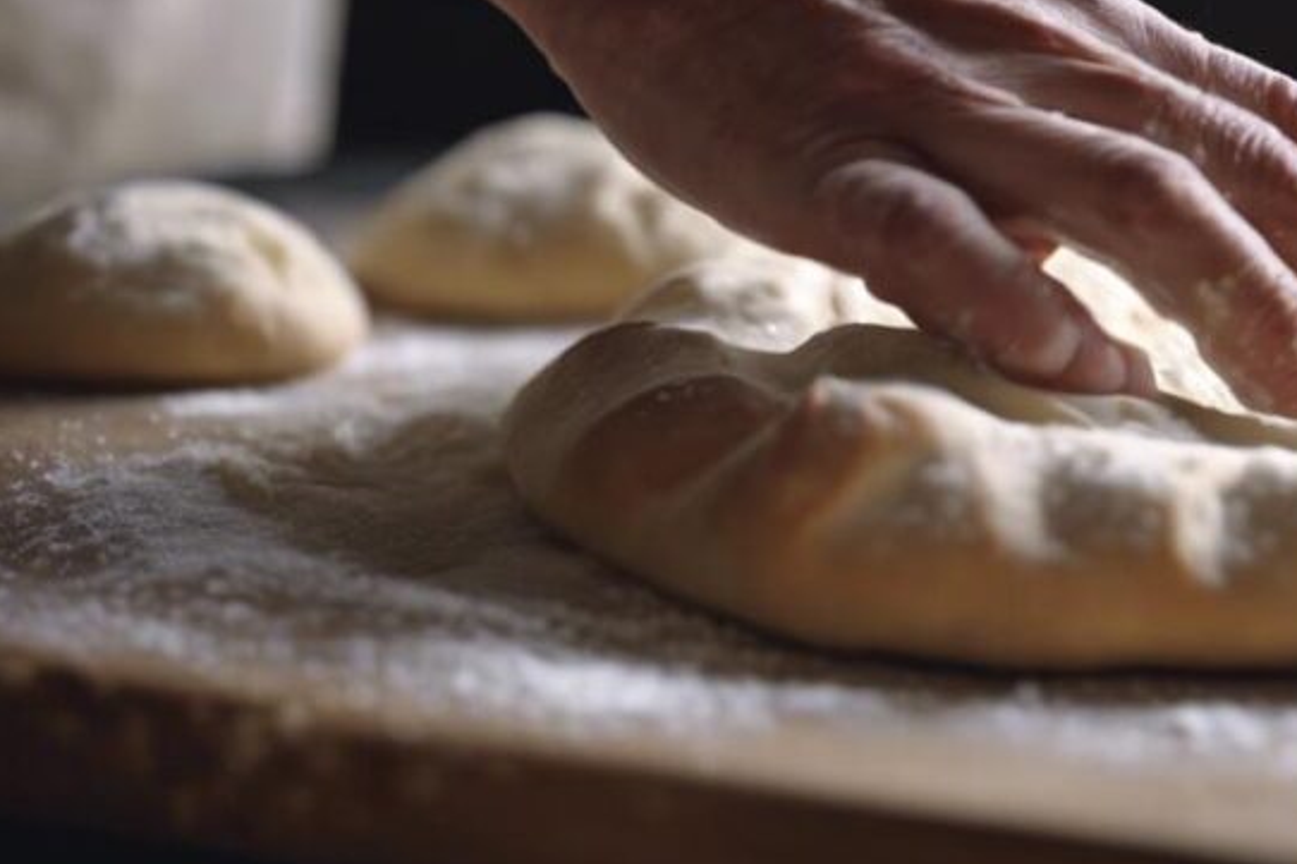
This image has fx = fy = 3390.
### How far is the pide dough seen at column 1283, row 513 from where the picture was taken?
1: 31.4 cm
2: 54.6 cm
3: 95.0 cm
2: 54.6 cm

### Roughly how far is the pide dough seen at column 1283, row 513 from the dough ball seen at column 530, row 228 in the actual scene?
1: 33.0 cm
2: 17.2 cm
1: 33.0 cm

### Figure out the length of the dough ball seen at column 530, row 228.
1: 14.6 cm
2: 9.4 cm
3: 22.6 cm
2: 9.4 cm

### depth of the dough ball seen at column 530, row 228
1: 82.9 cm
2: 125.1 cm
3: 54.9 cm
1: 82.9 cm

